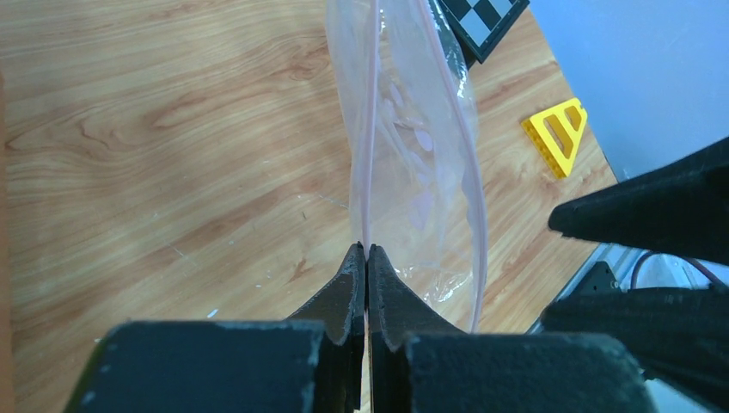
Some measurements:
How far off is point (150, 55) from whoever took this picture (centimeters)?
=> 28.9
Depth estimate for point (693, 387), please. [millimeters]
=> 105
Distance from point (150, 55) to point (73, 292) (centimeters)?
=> 18.3
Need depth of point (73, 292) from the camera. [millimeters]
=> 239
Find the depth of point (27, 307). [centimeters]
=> 22.7
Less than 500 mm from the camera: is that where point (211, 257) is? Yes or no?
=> Yes.
